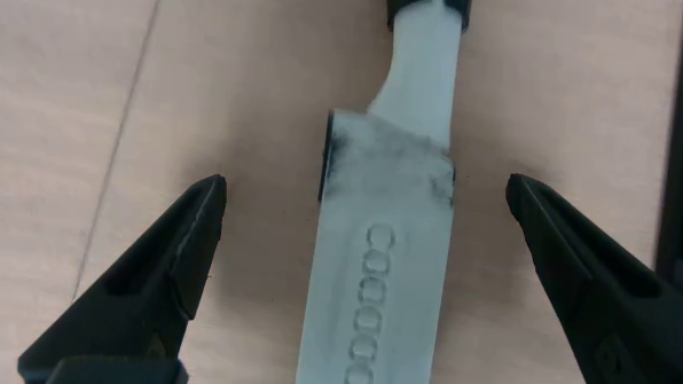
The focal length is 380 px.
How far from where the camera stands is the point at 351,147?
0.115 meters

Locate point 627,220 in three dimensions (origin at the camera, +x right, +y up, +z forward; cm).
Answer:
(10.7, -1.1, 13.9)

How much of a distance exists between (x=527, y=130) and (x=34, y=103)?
183mm

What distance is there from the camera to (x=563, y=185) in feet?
0.462

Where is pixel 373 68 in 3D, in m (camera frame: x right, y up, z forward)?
(0.012, 0.046, 0.141)

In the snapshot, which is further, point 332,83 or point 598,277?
point 332,83

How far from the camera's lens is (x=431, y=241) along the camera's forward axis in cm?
11.1

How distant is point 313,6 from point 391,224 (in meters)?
0.089

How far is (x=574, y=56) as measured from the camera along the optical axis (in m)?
0.144

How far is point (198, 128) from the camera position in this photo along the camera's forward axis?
0.138 meters

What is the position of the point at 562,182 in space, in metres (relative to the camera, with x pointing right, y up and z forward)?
(0.083, 0.003, 0.141)

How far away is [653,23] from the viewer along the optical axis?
0.474 feet

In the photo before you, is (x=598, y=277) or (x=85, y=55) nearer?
(x=598, y=277)

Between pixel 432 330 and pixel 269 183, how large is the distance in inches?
2.91

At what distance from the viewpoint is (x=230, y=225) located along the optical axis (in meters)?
0.136

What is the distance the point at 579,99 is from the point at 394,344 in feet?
0.380

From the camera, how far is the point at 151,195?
0.446 ft

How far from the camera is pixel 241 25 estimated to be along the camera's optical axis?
0.140m

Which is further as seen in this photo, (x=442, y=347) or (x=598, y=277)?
(x=442, y=347)

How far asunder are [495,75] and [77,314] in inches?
5.82

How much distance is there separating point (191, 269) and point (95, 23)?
10.8 cm
